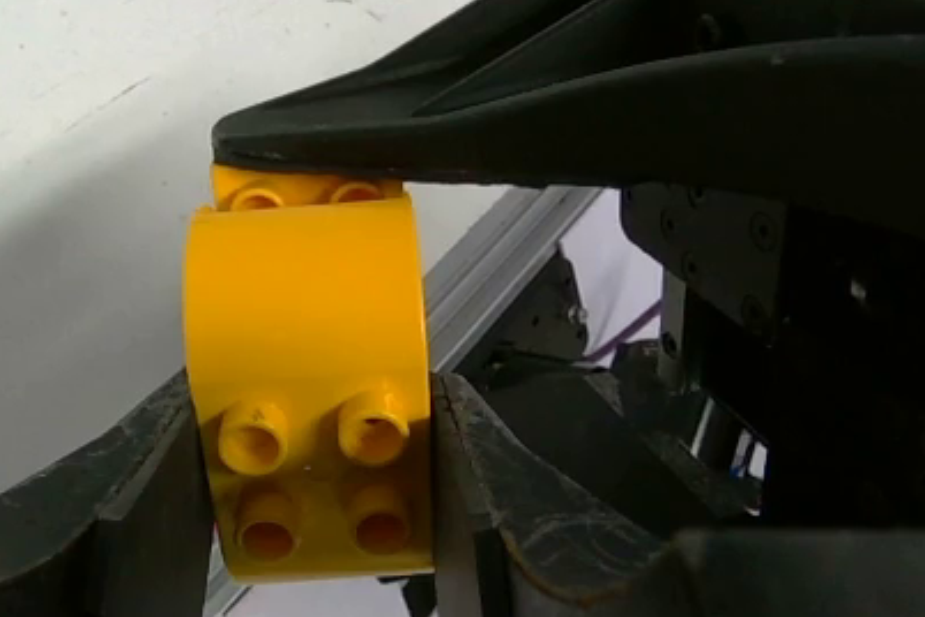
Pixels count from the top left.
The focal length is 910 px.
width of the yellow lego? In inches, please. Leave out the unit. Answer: 1.3
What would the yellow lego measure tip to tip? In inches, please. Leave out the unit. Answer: 2.5
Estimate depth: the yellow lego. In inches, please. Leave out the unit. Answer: 4.8
